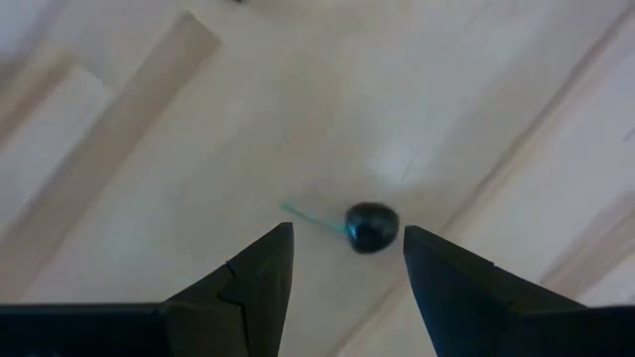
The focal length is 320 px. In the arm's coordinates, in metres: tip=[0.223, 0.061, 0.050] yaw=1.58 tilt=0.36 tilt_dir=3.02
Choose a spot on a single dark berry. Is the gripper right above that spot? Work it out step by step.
Single dark berry: pixel (373, 226)
Where the gripper would land: (336, 221)
Gap right in the image ≈ 0.015 m
Gap up in the image ≈ 0.000 m
Image right, in the arm's axes = (cos(yaw), sin(yaw)) = (cos(1.58), sin(1.58)) = (-0.009, 1.000)
Image up, in the arm's axes = (-sin(yaw), cos(yaw)) = (-1.000, -0.009)
Move = gap right * image right + gap up * image up = 0.015 * (-0.009, 1.000) + 0.000 * (-1.000, -0.009) = (0.000, 0.015) m
Goal = tip + move = (0.223, 0.061) + (0.000, 0.015) = (0.223, 0.076) m
Length of the move = sqrt(0.000^2 + 0.015^2) = 0.015 m
Lined up (within 0.02 m)? 0.015 < 0.02, so yes
